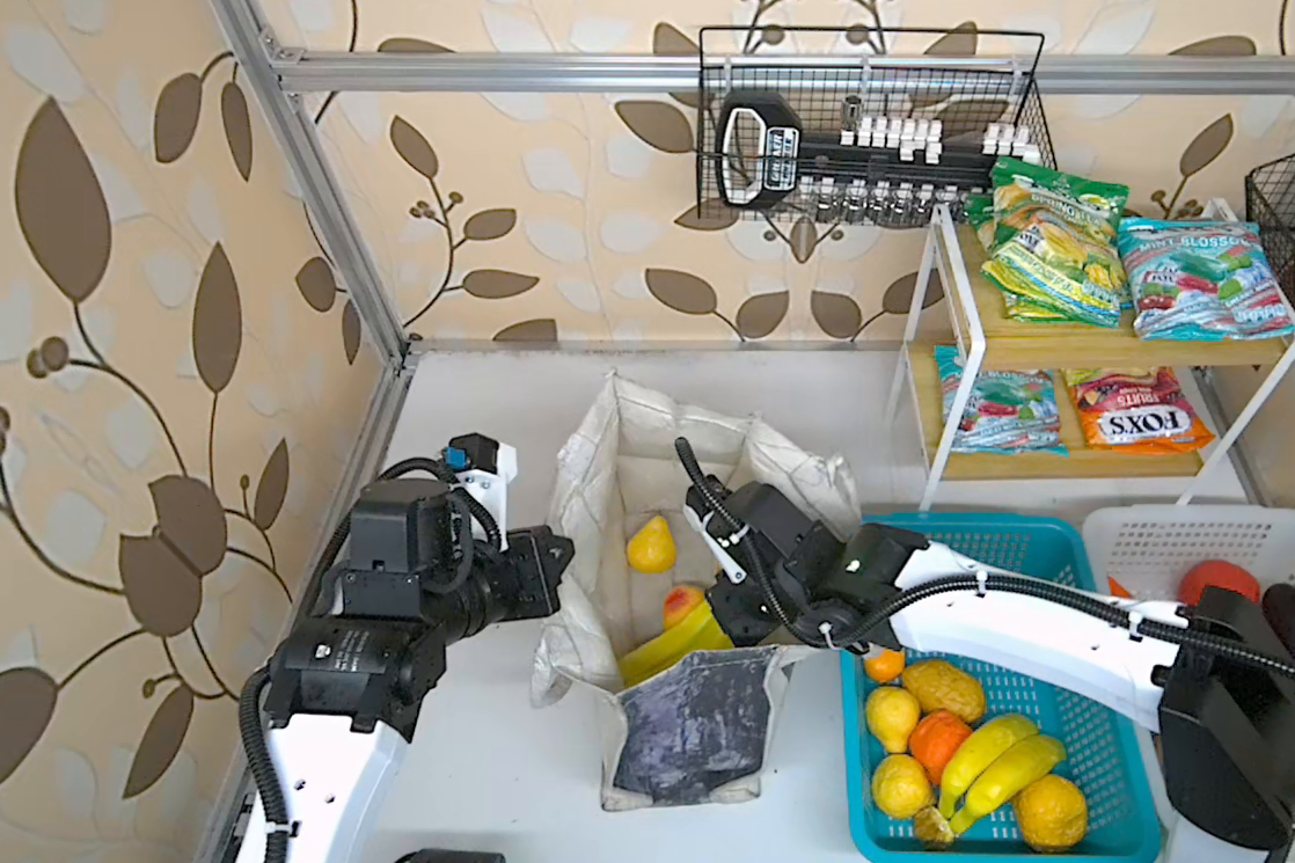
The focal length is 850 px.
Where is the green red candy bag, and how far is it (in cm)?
(1007, 412), 90.1 cm
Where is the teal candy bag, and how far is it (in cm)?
(1194, 280), 76.7 cm
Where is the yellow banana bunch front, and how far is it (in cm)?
(995, 761), 78.7 cm
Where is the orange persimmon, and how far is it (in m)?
(934, 740), 0.815 m
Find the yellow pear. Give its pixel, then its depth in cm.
(891, 711), 84.6 cm
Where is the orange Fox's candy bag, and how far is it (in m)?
(1132, 412), 0.910 m
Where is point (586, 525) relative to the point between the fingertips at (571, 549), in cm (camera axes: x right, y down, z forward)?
0.5, -1.6, 4.4
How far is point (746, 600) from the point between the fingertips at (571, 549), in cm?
15.9
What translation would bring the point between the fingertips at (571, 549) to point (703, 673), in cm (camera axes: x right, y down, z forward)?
11.8, 9.3, -5.6
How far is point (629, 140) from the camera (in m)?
1.013
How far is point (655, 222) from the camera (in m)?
1.104
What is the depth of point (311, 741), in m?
0.465
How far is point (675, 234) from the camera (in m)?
1.116
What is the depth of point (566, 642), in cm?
69.4
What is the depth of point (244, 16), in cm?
87.7
